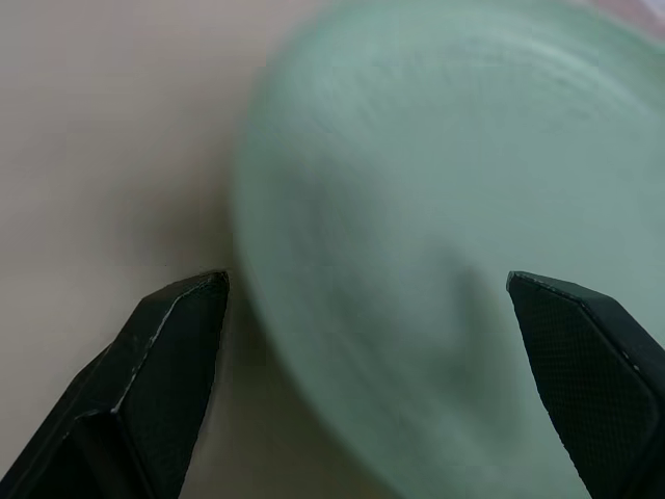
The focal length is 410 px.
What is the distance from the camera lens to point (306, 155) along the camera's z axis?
0.392 ft

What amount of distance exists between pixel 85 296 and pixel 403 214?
86 millimetres

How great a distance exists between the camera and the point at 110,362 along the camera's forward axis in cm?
6.2

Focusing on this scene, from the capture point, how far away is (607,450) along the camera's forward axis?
0.067m

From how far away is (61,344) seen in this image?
8.7 cm

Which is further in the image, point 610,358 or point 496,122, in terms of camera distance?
point 496,122

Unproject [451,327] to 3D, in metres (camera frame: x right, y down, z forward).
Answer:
(0.032, 0.021, 0.111)

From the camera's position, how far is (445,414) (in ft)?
0.331

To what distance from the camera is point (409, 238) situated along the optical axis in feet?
0.396

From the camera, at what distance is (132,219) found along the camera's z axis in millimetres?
99

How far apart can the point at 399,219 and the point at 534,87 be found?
0.093 metres

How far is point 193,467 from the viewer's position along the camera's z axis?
80 millimetres

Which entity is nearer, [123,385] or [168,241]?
[123,385]

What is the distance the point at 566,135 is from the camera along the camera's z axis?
0.531 ft

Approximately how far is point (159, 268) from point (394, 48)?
11.2cm

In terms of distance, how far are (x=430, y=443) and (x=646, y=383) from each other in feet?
0.166

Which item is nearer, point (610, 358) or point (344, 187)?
point (610, 358)

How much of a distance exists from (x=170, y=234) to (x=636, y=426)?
99 mm

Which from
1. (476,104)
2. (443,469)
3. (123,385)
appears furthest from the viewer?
(476,104)

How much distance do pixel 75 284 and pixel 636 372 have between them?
109mm

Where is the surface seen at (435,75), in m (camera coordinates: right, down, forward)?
(0.038, -0.065, 0.151)

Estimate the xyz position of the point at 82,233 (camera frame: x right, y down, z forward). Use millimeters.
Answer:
(-59, -4, 96)

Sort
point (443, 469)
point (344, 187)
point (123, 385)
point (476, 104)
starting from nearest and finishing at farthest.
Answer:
point (123, 385) < point (443, 469) < point (344, 187) < point (476, 104)
